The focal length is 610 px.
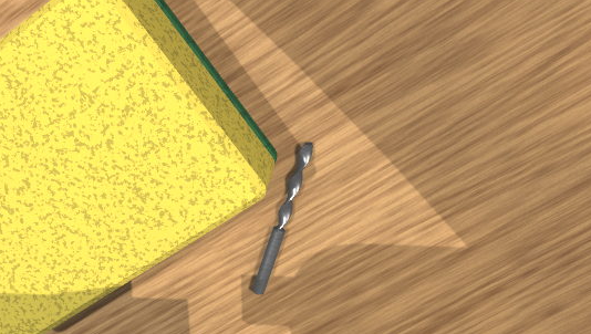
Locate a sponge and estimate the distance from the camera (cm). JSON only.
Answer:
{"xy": [60, 166], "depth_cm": 16.6}

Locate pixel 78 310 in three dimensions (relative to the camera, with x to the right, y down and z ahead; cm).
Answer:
(-6.3, 4.2, 18.4)

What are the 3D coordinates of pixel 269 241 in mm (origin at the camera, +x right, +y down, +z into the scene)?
(-8, 24, 199)

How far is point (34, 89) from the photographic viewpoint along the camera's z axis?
15.8cm

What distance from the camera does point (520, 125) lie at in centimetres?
18.1

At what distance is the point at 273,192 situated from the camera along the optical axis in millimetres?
196

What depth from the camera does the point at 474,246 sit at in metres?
0.197

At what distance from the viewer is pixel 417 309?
0.208 metres

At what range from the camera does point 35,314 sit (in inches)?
7.26

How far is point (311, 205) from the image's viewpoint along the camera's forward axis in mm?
197

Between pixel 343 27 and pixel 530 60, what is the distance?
0.056 m

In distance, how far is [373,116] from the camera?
0.184 m
